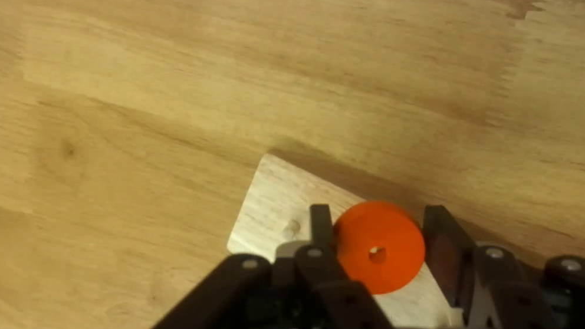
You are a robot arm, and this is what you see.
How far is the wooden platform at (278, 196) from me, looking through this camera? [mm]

206 mm.

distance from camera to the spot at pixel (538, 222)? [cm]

18.6 cm.

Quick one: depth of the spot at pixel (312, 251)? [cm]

12.4 cm.

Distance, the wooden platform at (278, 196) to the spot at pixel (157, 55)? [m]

0.094 m.

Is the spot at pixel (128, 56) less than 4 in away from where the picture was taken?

Nope.

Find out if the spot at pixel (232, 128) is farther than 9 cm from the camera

Yep.

